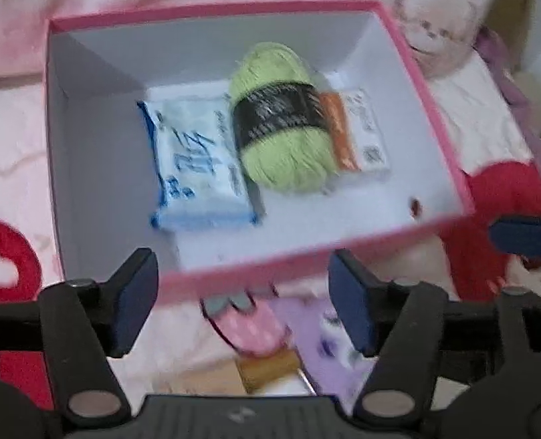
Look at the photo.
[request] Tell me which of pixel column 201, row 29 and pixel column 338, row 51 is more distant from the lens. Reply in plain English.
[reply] Of the pair pixel column 201, row 29 and pixel column 338, row 51, the one farther out is pixel column 338, row 51.
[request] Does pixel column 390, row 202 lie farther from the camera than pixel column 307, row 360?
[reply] Yes.
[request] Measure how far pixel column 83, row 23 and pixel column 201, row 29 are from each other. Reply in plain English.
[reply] The estimated distance from pixel column 201, row 29 to pixel column 83, row 23 is 9cm.
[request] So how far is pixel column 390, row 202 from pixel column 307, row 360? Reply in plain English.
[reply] The 3D distance between pixel column 390, row 202 and pixel column 307, row 360 comes to 16cm.
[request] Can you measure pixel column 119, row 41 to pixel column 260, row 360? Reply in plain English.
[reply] A string stretched from pixel column 119, row 41 to pixel column 260, row 360 would measure 27cm.
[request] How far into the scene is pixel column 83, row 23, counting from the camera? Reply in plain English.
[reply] From the viewpoint of this photo, pixel column 83, row 23 is 33cm away.
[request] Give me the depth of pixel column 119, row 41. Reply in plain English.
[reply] From the lens, pixel column 119, row 41 is about 36cm away.
